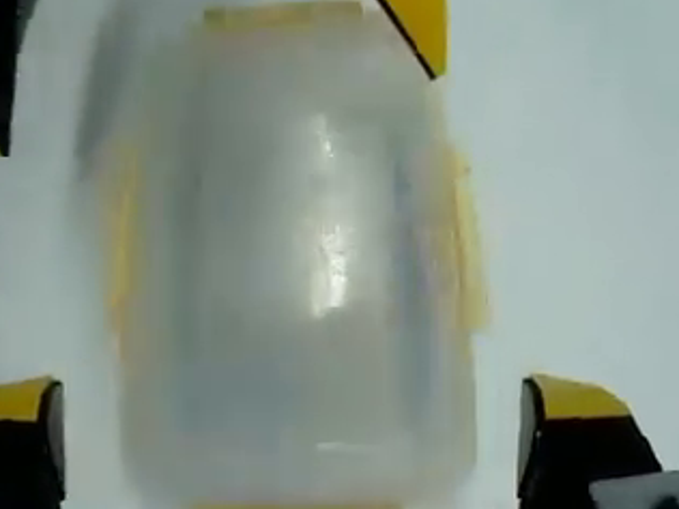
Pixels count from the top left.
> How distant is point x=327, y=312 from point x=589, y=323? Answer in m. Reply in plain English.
The segment joining point x=589, y=323 and point x=327, y=312 has a length of 0.137 m.
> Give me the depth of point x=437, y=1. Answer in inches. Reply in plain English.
From where the picture was taken, point x=437, y=1 is about 4.1 in away.
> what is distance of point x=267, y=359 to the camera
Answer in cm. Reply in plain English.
In camera coordinates, point x=267, y=359 has a depth of 20.2 cm.
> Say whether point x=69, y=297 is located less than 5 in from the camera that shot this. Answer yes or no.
no
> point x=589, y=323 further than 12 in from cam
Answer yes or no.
no
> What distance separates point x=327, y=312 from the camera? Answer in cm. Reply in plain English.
The z-distance from the camera to point x=327, y=312 is 20.7 cm.
